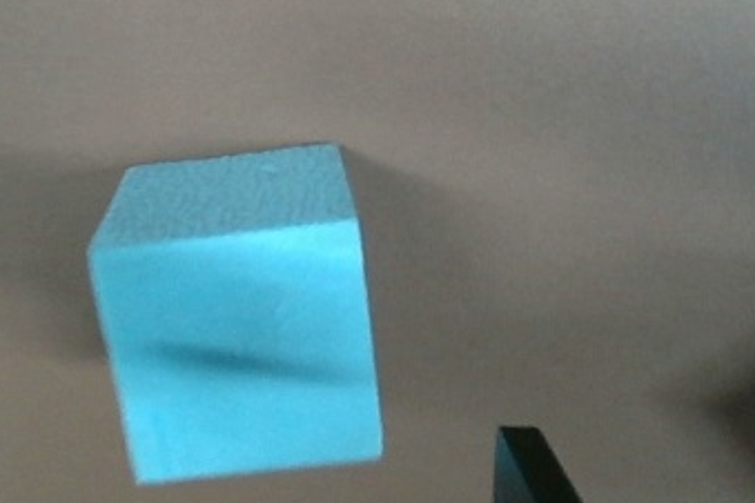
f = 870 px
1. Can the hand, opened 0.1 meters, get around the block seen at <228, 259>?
yes
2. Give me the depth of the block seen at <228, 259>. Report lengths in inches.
7.3
